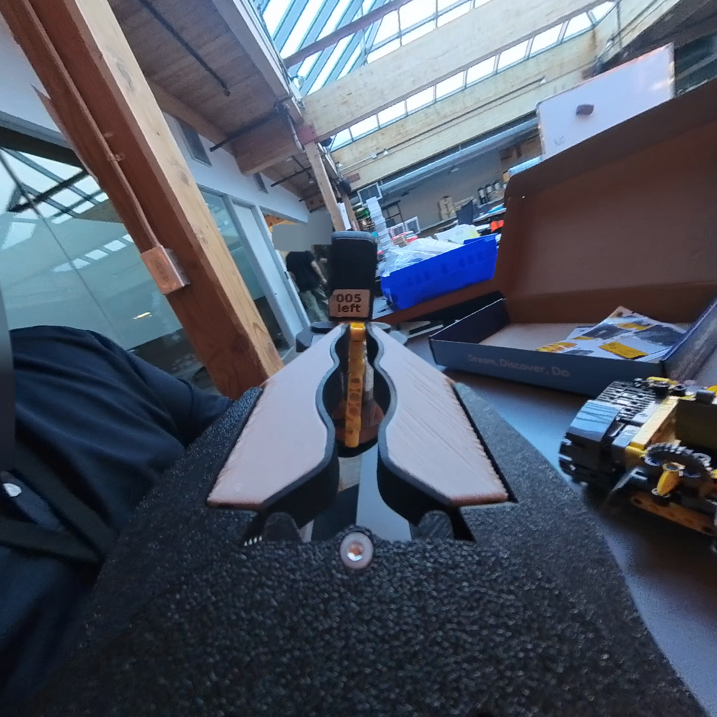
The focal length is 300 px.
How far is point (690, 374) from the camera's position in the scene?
0.323 meters

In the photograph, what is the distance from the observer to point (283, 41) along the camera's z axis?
4.085m

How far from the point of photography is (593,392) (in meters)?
0.351

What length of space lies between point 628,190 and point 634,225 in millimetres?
62

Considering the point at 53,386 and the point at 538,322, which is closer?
the point at 53,386

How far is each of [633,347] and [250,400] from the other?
0.521 metres

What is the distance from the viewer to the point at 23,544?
0.660 ft

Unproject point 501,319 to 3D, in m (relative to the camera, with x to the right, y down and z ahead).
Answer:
(0.306, -0.083, 0.643)

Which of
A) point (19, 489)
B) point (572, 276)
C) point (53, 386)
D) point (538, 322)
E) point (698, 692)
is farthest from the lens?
point (538, 322)

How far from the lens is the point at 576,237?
54.1 cm

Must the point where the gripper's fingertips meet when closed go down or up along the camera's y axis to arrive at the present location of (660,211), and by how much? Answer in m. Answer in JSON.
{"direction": "up", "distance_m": 0.202}

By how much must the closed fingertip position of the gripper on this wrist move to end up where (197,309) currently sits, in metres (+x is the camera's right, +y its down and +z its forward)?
(-0.481, -0.132, 0.748)

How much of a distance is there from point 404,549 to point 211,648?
3.1 centimetres

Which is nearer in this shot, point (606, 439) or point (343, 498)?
point (606, 439)

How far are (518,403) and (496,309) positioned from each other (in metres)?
0.295

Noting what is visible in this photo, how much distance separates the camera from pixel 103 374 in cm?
33.7

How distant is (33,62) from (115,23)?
0.243 m

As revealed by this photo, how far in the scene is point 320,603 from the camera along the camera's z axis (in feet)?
0.149

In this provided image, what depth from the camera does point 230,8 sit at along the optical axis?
8.423ft

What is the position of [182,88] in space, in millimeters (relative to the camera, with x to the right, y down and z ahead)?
(-2016, -3099, 3451)

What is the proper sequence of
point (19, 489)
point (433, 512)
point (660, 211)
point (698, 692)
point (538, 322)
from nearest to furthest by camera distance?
point (433, 512) → point (698, 692) → point (19, 489) → point (660, 211) → point (538, 322)

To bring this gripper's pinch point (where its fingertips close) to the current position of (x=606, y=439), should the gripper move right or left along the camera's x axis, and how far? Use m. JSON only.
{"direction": "right", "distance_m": 0.192}

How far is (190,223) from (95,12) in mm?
523

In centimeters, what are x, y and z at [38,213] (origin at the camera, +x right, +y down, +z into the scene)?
(-213.2, -96.9, 200.3)

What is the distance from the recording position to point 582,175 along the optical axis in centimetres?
54.1

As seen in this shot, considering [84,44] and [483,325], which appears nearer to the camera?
[483,325]

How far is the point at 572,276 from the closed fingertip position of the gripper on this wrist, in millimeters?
564
